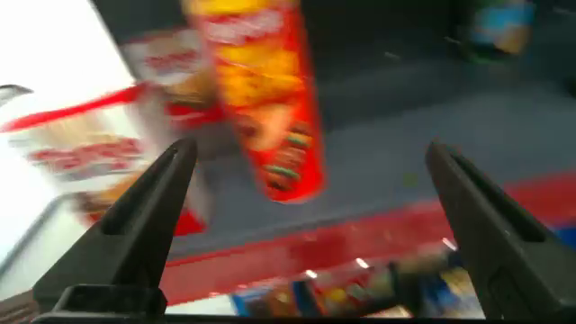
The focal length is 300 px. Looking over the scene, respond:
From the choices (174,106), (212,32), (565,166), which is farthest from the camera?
(174,106)

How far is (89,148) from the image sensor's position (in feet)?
0.711

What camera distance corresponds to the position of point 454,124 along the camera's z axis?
1.037 ft

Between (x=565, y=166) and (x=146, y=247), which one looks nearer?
(x=146, y=247)

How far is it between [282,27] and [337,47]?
0.295m

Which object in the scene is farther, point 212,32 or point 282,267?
point 282,267

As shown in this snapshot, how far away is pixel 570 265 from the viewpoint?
2.81 inches

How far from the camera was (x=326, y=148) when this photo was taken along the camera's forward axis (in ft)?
1.084

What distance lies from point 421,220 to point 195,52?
1.133 feet

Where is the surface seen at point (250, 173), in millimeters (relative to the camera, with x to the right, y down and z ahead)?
(-40, 8, 327)

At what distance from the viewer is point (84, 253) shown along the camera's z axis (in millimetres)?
73

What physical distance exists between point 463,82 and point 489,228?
14.24 inches

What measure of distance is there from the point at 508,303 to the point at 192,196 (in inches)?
9.28

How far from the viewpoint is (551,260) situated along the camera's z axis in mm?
72

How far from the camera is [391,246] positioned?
241 millimetres

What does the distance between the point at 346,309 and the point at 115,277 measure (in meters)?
0.587

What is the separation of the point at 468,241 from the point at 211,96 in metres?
0.391

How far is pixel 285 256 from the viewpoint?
9.64 inches

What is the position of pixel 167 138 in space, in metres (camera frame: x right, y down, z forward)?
(-0.098, -0.023, 0.242)

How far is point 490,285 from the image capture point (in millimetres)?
85

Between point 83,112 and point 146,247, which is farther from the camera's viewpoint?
point 83,112

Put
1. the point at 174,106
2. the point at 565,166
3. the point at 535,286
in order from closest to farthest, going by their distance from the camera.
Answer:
the point at 535,286 < the point at 565,166 < the point at 174,106

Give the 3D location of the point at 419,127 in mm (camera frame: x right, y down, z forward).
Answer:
(147, -42, 324)
